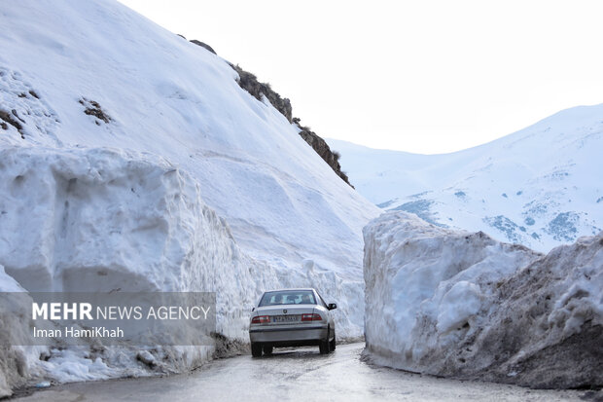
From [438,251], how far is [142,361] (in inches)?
192

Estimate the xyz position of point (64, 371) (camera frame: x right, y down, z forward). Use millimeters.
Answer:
(-2981, 2142, 9805)

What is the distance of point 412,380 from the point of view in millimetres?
9617

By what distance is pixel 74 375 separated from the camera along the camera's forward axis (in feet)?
32.2

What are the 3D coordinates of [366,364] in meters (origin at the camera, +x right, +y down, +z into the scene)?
(1.04, 2.64, 12.58)

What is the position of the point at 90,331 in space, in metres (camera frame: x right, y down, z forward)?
(-3.04, 1.88, 11.26)

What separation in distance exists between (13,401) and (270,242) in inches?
963

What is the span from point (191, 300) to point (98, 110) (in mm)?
20496

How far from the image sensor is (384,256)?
577 inches

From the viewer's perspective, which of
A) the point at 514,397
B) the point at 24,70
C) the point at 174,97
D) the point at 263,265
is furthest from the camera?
the point at 174,97

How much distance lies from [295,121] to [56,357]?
46961mm

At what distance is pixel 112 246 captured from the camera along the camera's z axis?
39.7 ft

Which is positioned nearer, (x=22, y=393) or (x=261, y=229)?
(x=22, y=393)

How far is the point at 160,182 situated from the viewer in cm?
1329

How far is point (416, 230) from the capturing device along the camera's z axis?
14.0m

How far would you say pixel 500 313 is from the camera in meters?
9.68

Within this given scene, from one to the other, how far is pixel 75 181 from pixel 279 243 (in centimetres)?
2048

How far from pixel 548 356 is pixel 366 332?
7.53 m

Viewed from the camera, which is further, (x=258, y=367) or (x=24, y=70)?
(x=24, y=70)

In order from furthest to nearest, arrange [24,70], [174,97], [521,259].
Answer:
[174,97] → [24,70] → [521,259]

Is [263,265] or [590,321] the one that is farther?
[263,265]

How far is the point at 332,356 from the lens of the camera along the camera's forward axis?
1462cm

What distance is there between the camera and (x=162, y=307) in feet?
40.4
